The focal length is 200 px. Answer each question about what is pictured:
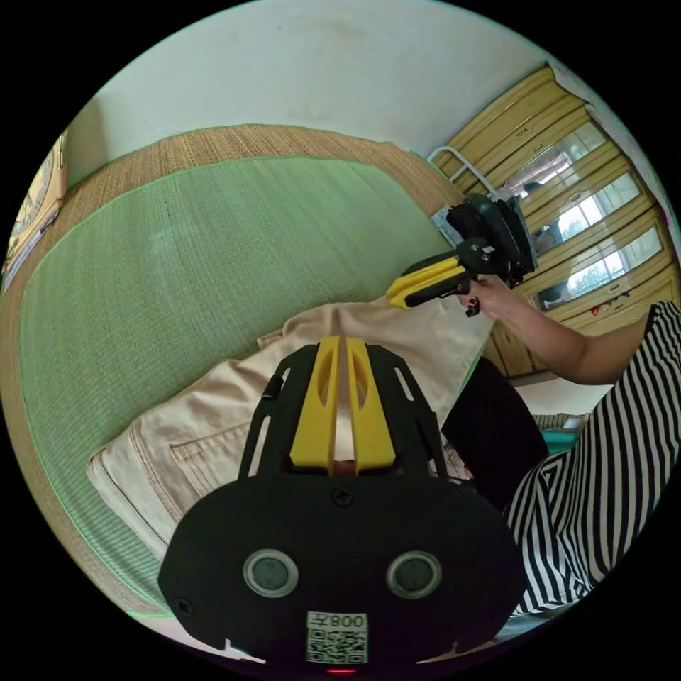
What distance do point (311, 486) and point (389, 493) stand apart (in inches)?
0.90

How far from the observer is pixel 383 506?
0.04m

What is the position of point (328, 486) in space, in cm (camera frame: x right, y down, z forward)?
(-0.5, 4.0, 4.9)

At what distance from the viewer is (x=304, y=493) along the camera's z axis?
0.05m

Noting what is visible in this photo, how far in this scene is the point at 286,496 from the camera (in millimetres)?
46

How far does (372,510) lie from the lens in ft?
0.14

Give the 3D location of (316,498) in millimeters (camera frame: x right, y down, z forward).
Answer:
(-8, 42, 46)

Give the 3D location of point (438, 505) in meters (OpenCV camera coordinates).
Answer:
(0.027, 0.045, 0.043)

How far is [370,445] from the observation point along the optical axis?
2.65 inches

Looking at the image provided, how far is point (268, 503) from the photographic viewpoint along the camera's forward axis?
44mm

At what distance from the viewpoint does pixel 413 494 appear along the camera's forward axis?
0.152 ft

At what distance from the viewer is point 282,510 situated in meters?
0.04

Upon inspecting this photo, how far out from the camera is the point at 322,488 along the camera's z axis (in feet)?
0.16
